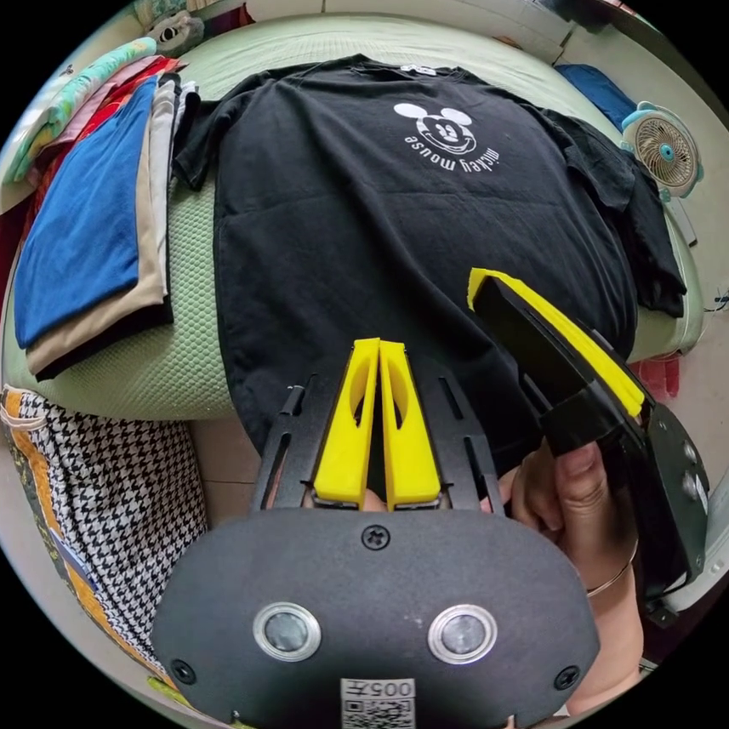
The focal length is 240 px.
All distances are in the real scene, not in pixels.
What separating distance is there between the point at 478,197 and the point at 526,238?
0.223 ft

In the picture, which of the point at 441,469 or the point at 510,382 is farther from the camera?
the point at 510,382

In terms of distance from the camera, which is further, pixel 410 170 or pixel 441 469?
pixel 410 170

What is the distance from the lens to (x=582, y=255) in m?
0.196

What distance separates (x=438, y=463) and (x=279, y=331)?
168 millimetres

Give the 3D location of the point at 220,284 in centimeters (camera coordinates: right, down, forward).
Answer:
(-13.4, -7.2, 19.1)

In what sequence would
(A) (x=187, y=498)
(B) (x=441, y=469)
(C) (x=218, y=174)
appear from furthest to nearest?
1. (A) (x=187, y=498)
2. (C) (x=218, y=174)
3. (B) (x=441, y=469)

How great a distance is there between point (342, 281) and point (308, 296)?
3.1 cm

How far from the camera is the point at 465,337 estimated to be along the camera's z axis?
0.189 m

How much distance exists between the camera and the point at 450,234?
0.193m

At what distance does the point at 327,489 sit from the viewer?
64mm

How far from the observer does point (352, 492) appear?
0.063 metres

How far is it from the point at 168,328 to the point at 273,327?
0.115 m

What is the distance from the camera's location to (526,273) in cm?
19.3

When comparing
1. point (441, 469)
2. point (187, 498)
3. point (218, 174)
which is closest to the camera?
point (441, 469)

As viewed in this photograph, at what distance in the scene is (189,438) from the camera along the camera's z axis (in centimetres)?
58.2

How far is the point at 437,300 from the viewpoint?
7.37 inches

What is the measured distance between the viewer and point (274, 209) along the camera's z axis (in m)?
0.190

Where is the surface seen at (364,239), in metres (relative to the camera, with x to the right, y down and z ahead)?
(-0.001, -0.109, 0.191)

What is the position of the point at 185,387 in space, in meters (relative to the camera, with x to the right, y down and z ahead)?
(-0.181, 0.024, 0.202)

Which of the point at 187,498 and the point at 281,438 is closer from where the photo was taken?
the point at 281,438

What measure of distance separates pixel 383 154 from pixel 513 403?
286mm

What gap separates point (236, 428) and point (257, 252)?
0.586 metres
